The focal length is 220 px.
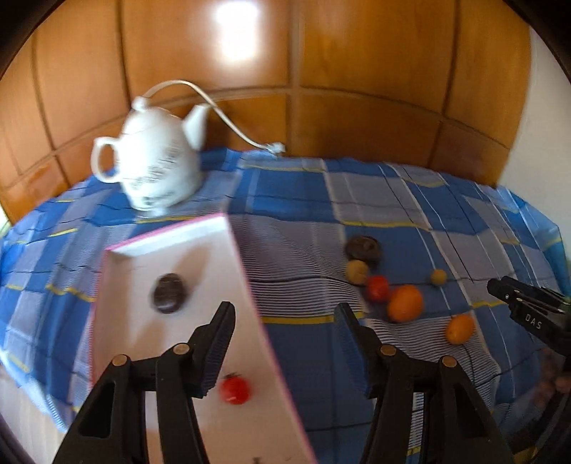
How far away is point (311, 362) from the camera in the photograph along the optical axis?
0.600 ft

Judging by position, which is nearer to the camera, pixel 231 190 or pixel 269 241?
pixel 269 241

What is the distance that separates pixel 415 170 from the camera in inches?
17.94

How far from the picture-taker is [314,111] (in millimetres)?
406

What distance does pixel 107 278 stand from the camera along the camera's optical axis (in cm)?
22.3

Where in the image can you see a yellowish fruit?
(357,272)

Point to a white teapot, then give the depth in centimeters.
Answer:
[153,161], 26.7 centimeters

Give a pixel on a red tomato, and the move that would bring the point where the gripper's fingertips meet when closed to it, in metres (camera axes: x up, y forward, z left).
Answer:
[235,390], offset (-0.077, 0.014, 0.038)

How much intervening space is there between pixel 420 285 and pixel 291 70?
0.448 m

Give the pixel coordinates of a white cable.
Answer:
(223,116)

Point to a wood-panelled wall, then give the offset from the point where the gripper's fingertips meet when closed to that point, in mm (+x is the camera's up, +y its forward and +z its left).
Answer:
(357, 71), offset (403, 196, -154)

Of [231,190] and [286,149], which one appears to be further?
[286,149]

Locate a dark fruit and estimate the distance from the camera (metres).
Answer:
(168, 293), 0.201 metres

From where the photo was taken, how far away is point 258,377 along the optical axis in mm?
171

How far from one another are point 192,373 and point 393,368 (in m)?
0.070

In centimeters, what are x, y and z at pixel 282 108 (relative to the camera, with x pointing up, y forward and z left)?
(30.0, 40.1, 0.3)

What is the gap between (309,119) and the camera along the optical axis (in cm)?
41.9

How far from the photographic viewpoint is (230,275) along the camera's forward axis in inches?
9.68

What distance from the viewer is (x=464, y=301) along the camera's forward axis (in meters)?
0.219

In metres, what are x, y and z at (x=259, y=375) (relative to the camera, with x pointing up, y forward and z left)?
(-0.113, 0.172, 0.021)

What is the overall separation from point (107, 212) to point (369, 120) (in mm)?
599

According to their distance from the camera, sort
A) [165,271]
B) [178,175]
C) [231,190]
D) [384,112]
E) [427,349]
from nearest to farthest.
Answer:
[427,349] → [165,271] → [178,175] → [231,190] → [384,112]

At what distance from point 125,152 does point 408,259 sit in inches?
17.89
